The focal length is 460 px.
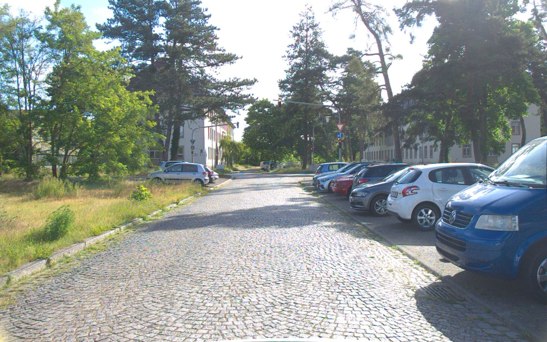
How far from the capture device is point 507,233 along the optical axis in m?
5.24

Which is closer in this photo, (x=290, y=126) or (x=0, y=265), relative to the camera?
(x=0, y=265)

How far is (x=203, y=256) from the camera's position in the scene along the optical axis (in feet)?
24.2

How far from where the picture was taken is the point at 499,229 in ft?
17.4

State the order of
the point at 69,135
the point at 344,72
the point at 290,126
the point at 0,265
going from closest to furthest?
the point at 0,265
the point at 69,135
the point at 344,72
the point at 290,126

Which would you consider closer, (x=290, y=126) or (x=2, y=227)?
(x=2, y=227)

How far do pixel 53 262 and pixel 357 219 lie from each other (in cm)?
806

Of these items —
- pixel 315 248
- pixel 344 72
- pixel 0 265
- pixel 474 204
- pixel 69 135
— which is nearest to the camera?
pixel 474 204

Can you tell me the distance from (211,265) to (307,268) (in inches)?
55.5

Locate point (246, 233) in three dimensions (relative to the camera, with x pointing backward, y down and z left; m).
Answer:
(-9.96, 1.34, 0.69)

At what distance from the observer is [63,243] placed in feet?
27.2

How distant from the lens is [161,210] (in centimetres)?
1517

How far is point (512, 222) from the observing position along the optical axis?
523 centimetres

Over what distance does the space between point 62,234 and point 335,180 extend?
12638 mm

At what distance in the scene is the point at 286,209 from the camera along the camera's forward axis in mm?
15301

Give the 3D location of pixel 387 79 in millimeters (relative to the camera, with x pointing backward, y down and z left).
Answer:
(-47038, -8637, -11166)

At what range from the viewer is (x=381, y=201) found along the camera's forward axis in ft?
44.4

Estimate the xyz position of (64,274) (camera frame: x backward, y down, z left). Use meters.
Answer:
(-6.85, 1.51, 3.18)

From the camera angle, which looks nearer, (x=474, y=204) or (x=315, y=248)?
(x=474, y=204)

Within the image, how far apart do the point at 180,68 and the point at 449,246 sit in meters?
40.5

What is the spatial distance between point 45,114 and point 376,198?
18431 mm

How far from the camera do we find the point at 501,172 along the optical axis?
6545 millimetres

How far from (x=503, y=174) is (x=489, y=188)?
36.1 inches
